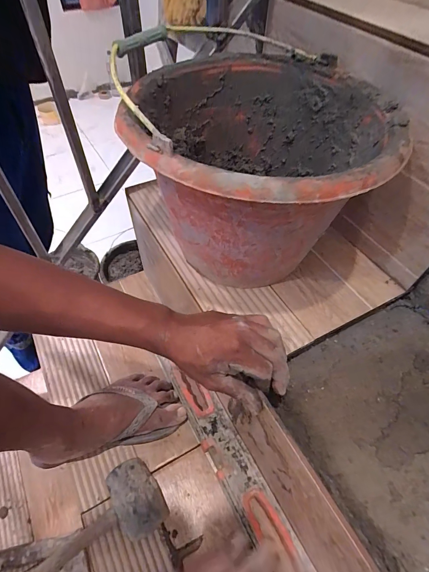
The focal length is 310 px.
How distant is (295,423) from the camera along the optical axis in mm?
362

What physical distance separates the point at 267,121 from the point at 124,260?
3.497 ft

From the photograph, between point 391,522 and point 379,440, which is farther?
point 379,440

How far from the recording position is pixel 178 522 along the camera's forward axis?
0.43 m

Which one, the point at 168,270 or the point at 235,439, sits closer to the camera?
the point at 235,439

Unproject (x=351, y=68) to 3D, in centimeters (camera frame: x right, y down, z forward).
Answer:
(15.7, -24.9, 37.3)

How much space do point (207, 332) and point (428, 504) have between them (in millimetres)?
275

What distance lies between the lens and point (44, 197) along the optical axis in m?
0.89

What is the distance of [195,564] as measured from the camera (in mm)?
309

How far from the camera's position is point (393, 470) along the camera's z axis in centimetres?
31.8

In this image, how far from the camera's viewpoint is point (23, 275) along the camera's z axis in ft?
0.97

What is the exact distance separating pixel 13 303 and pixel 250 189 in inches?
9.59

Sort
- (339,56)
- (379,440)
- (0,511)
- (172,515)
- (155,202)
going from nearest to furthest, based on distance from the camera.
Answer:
(379,440), (339,56), (172,515), (155,202), (0,511)

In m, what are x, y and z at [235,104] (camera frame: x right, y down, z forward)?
(0.028, -0.251, 0.444)

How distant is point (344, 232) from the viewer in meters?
0.48

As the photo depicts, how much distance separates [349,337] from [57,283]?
1.181 ft

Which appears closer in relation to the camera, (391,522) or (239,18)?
(391,522)

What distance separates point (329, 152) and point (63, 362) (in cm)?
56.6

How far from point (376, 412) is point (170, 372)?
328 millimetres

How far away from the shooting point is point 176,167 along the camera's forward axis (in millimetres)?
252

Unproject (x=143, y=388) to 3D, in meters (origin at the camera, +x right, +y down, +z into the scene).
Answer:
(-0.121, 0.176, 0.509)

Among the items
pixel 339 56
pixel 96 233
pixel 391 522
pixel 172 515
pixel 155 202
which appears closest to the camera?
pixel 391 522

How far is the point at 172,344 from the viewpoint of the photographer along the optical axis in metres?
0.33
